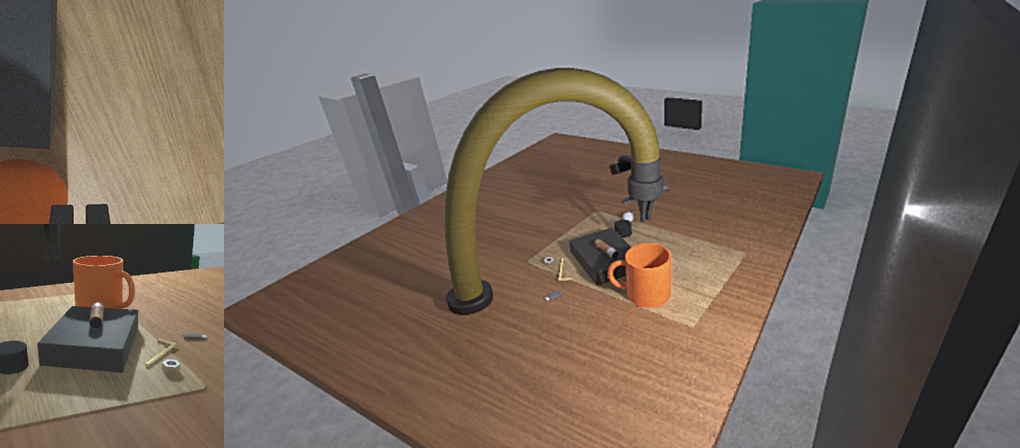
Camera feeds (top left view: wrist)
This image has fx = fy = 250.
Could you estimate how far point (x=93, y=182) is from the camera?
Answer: Approx. 0.234 m.
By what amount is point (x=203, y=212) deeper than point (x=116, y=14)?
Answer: Approx. 0.084 m.
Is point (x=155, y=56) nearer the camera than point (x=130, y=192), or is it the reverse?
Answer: Point (x=155, y=56).
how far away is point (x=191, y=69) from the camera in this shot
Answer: Approx. 0.201 m.
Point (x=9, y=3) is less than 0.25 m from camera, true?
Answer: Yes.
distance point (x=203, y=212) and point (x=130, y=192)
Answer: Approx. 0.081 m.
